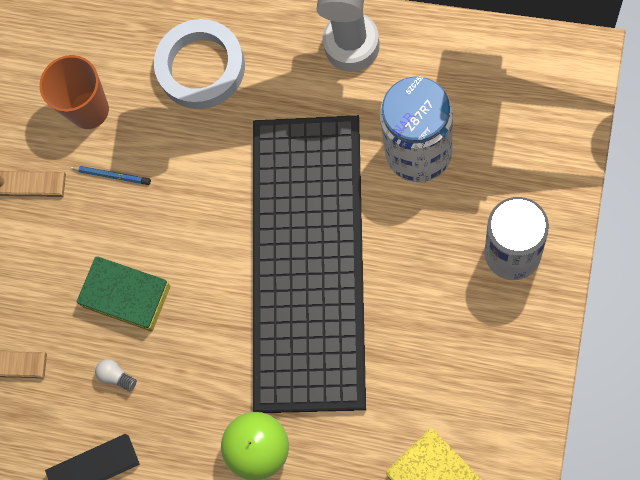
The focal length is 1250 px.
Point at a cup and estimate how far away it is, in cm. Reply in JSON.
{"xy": [74, 90], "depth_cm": 156.3}
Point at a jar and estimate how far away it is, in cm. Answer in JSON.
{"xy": [417, 129], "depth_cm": 136.9}
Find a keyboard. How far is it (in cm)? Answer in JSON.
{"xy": [308, 266], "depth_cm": 147.5}
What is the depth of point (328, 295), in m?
1.463
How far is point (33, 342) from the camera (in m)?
1.501
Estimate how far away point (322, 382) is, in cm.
143.6
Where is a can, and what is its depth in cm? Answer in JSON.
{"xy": [515, 238], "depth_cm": 135.1}
